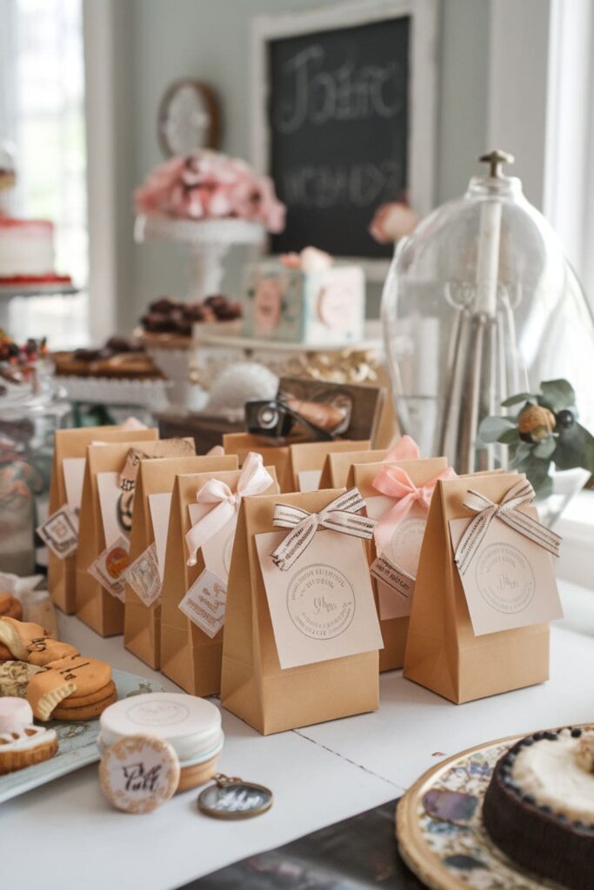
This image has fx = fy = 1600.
the kraft paper favor bag at (x=256, y=631) / the pink flower arrangement at (x=210, y=190) larger - The pink flower arrangement.
true width of the kraft paper favor bag at (x=256, y=631) - 9.9cm.
true width of the round tin with label at (x=171, y=728) - 7.4cm.
farther from viewpoint the pink flower arrangement at (x=210, y=190) vs the kraft paper favor bag at (x=256, y=631) - The pink flower arrangement.
